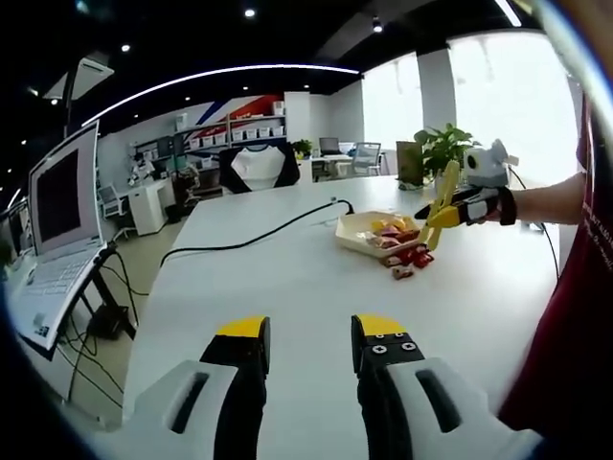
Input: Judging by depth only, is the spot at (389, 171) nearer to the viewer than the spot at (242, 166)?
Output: No
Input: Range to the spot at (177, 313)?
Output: 25.3 centimetres
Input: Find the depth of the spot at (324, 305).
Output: 28.3 centimetres
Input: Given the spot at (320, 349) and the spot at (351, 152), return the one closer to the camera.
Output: The spot at (320, 349)
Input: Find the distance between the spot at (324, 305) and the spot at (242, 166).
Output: 99.9 centimetres
